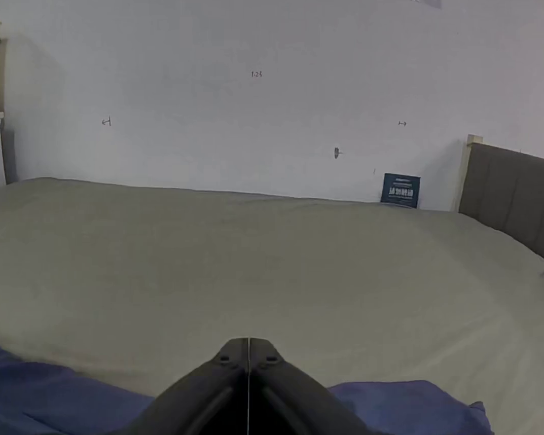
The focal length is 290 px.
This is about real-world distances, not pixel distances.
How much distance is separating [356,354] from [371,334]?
0.169 ft

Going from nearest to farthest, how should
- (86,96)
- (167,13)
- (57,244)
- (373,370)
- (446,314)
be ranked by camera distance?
(373,370) → (446,314) → (57,244) → (167,13) → (86,96)

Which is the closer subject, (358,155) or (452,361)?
(452,361)

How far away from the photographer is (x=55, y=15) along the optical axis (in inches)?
34.23

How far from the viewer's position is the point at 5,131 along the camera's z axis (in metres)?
1.042

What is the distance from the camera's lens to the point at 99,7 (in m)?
0.883

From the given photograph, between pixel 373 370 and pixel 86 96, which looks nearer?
pixel 373 370

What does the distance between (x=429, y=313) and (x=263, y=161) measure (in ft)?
2.790

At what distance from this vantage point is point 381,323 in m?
0.422

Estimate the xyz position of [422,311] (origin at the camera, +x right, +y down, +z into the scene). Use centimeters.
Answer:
(26.7, 16.4, 45.0)

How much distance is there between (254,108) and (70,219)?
30.16 inches

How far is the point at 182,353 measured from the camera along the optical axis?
0.331 metres

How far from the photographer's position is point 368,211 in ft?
3.283

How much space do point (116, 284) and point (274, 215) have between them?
53.0 cm

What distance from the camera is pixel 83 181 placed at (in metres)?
1.111

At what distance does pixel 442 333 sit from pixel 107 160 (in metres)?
1.315

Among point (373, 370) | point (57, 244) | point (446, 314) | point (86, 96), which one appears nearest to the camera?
point (373, 370)

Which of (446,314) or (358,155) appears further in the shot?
(358,155)

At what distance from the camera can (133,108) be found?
3.448 ft

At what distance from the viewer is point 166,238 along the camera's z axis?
25.71 inches

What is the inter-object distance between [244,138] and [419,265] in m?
0.791

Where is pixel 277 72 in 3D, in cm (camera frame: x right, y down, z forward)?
(2.6, -55.7, 101.9)

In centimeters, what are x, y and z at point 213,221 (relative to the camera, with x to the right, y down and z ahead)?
(-16.3, 1.1, 78.8)
